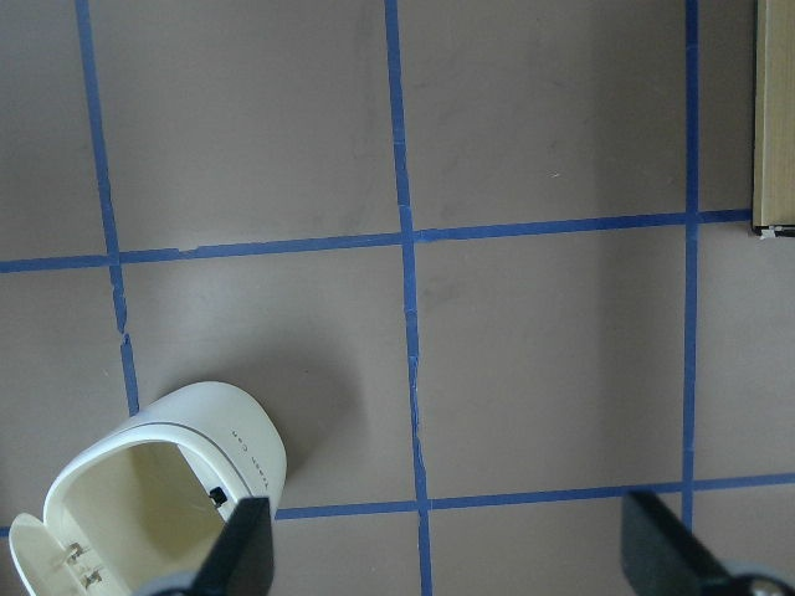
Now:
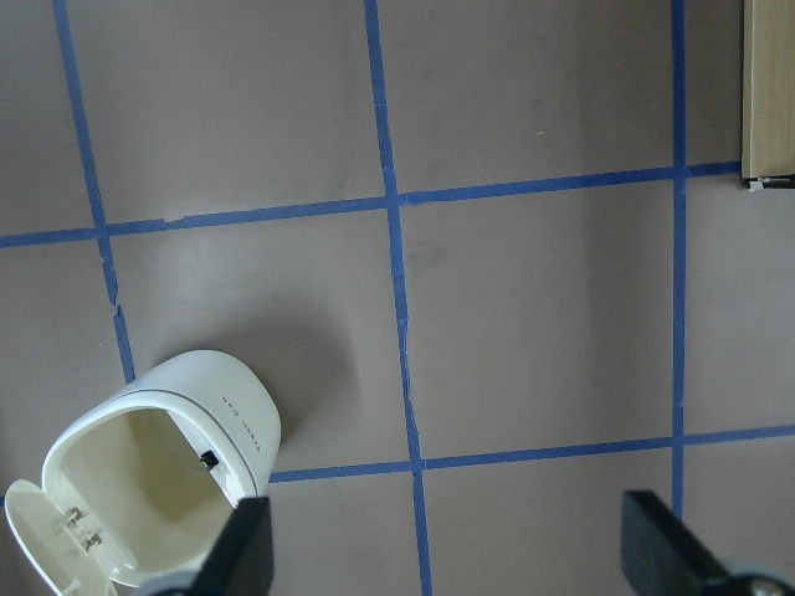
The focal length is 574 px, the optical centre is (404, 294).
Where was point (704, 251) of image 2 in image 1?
[716, 296]
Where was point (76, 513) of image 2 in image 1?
[76, 549]
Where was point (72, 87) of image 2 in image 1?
[93, 115]
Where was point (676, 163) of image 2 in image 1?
[688, 209]
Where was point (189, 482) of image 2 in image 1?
[193, 519]
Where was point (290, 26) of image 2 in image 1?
[313, 64]
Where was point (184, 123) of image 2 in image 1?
[203, 154]
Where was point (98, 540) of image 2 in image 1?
[98, 578]
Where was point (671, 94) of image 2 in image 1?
[684, 142]
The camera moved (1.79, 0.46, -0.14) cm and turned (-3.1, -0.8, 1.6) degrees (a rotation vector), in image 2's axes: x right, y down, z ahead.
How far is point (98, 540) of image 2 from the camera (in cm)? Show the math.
In image 1: (98, 578)
Lens distortion: small
Corrected for the turn = (98, 578) rotated by (3.1, 0.8, -1.6) degrees = (123, 546)
Shift in x = 123 − 98 = 25 px
Pixels from centre = 123 − 404 = -281 px
Depth = (focal length × move right − pixels from centre × move ahead) / shift = (574 × 1.79 − (-281) × (-0.14)) / 25 = (1027.46 − 39.34) / 25 = 988.12 / 25 = 39.5 cm
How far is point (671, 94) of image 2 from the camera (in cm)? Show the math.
In image 1: (684, 142)
Lens distortion: small
Corrected for the turn = (684, 142) rotated by (3.1, 0.8, -1.6) degrees = (694, 99)
Shift in x = 694 − 671 = 23 px
Pixels from centre = 694 − 404 = 290 px
Depth = (focal length × move right − pixels from centre × move ahead) / shift = (574 × 1.79 − 290 × (-0.14)) / 23 = (1027.46 − (-40.6)) / 23 = 1068.06 / 23 = 46.4 cm
